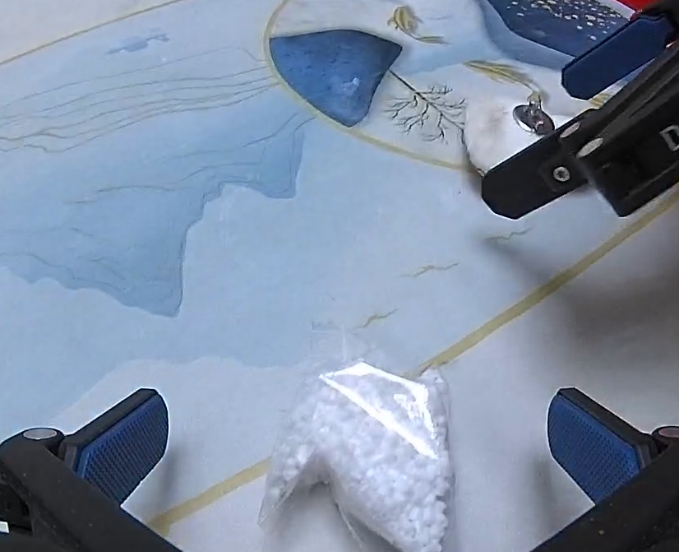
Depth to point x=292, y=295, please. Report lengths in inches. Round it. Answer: about 8 in
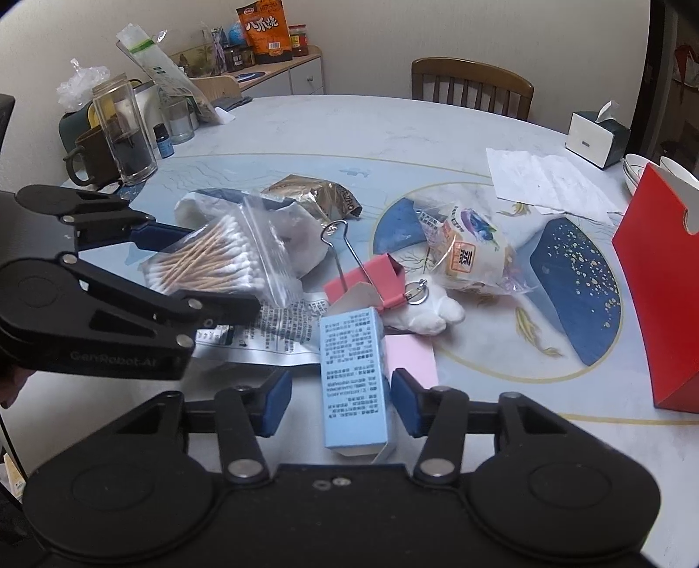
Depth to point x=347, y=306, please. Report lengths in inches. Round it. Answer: about 7 in
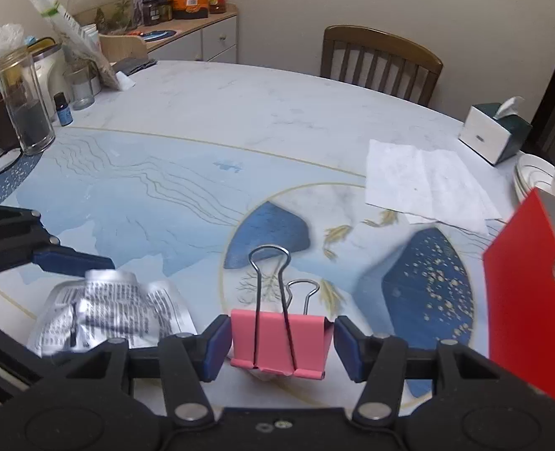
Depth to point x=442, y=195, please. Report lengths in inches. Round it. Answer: about 14 in
